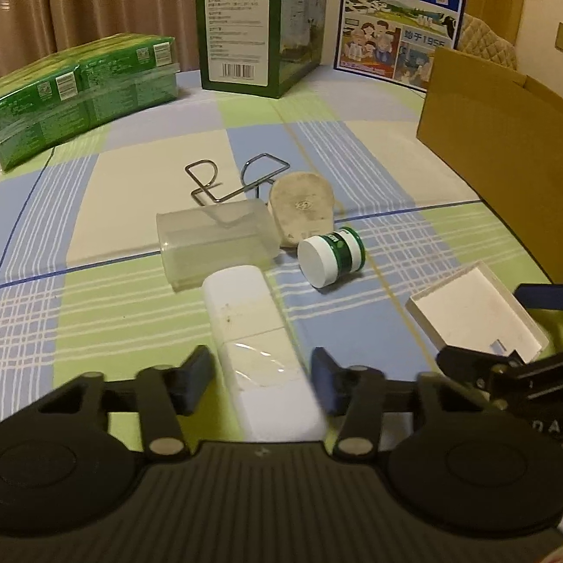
Operator: What's the depth to the checked tablecloth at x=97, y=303? Report lengths in centimetres.
Robot: 19.2cm, roughly.
Operator: What's the spatial distance between the small green jar at x=332, y=255 and the worn beige plug at x=303, y=208? Report lengths in centimetres.
Robot: roughly 4.3cm
Operator: Which one's nearer, the long white case or the worn beige plug?
Robot: I'd say the long white case.
Operator: Please report the distance between the lens and the open cardboard box. Report lengths in centimetres.
Robot: Somewhere near 21.0cm.
Operator: will need to grip the small green jar, how wide is it
Report lengths in centimetres.
Robot: Around 2.8cm, I'd say.
